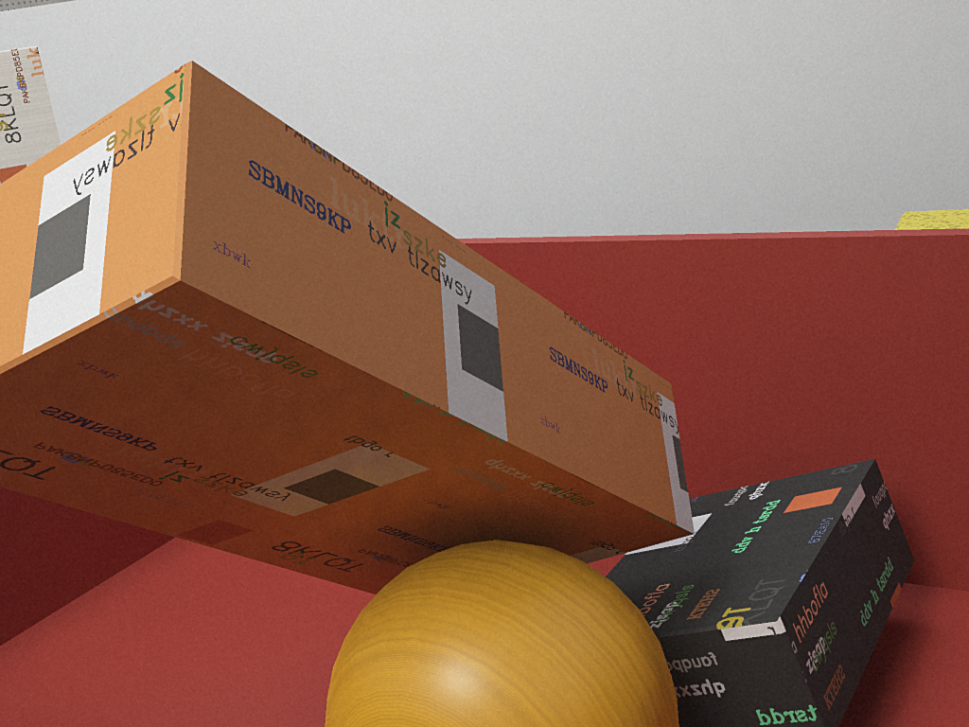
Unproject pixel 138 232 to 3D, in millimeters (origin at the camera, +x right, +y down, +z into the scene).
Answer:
(-54, -20, 186)

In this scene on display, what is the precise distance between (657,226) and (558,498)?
0.726m

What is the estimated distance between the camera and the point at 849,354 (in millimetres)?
377

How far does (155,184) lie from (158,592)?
1.009 ft

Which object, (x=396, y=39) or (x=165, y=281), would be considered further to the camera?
(x=396, y=39)

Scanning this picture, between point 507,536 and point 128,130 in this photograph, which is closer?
point 128,130

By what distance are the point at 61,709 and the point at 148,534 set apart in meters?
0.116

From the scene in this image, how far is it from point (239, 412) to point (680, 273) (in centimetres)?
21.4

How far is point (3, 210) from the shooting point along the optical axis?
0.708 ft

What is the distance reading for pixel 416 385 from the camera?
219 millimetres

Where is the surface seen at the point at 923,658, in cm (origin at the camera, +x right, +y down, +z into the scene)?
(12.9, 8.7, 35.1)

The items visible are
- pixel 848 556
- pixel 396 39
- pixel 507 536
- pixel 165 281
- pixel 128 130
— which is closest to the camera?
pixel 165 281

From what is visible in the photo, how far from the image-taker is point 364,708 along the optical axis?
10.04 inches

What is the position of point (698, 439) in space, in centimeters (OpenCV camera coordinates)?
(7.5, 2.6, 41.4)

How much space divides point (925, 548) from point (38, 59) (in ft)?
1.763

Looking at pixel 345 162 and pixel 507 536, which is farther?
pixel 345 162

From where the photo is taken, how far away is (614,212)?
97.0cm

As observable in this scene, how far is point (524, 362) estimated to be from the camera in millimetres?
255

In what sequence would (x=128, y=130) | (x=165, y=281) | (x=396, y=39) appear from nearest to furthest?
(x=165, y=281) → (x=128, y=130) → (x=396, y=39)

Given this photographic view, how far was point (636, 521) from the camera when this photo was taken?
0.942 ft

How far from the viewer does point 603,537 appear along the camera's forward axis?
0.972 ft

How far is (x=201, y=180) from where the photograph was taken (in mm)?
188

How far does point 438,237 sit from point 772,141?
0.755 m
